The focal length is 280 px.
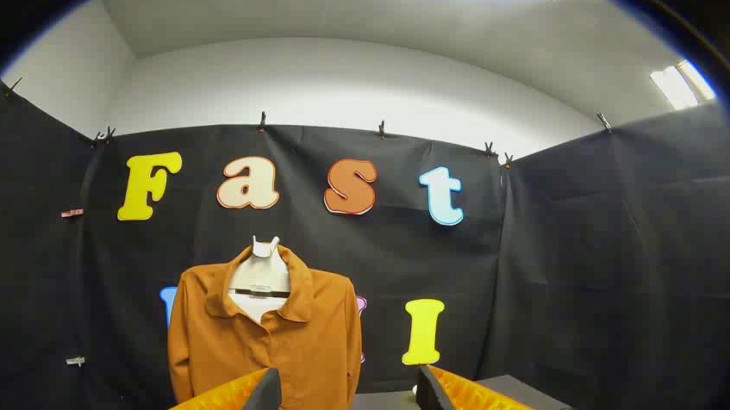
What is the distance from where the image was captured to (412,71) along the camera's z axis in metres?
1.45

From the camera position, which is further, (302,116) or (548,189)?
(302,116)

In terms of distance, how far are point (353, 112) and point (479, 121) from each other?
697 millimetres

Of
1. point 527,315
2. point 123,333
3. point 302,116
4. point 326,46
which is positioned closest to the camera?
point 123,333

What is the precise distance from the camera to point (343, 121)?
1195 millimetres

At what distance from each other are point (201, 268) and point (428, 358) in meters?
0.92

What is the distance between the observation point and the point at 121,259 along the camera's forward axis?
2.455 feet

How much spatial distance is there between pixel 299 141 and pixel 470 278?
36.76 inches

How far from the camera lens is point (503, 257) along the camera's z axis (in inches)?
43.26

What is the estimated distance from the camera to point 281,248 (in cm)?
59.4

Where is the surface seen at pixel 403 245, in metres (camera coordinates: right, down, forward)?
(0.146, 0.172, 1.038)

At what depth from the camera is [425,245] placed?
1.05 m

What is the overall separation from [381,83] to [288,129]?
1.968ft

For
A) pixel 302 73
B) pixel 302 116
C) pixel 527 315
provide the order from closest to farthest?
1. pixel 527 315
2. pixel 302 116
3. pixel 302 73

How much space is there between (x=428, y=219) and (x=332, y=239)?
0.38 m

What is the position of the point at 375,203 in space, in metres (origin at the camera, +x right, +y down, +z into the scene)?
(0.039, -0.007, 1.059)

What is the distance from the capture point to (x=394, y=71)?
141.6 centimetres

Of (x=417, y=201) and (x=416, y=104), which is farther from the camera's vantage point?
(x=416, y=104)

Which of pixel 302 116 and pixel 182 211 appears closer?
pixel 182 211

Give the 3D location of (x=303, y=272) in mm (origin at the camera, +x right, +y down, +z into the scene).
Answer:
(-126, 157, 554)

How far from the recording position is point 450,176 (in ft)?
3.83

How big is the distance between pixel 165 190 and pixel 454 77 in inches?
65.67

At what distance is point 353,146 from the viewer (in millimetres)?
1126
